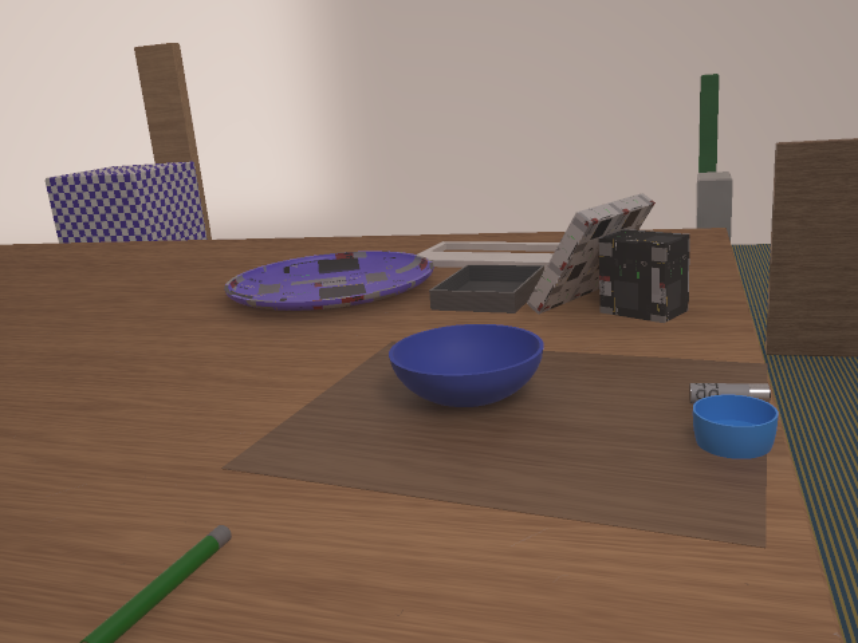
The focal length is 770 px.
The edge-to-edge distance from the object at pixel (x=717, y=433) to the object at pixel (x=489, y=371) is 4.4 inches.
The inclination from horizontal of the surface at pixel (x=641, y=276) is 90 deg.
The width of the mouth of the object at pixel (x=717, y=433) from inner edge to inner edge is 1.8 inches.
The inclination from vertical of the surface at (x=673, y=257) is 0 deg.
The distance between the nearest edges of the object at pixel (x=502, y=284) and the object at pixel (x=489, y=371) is 6.0 inches.
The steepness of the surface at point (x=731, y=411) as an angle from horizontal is 84 deg.
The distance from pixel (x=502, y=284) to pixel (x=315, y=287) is 8.9 inches.
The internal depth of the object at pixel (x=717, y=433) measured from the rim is 0.6 inches.
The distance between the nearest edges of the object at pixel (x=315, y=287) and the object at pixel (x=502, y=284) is 1.2 inches.
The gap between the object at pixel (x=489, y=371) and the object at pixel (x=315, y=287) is 8.0 inches.
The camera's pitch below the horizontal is 17 deg.
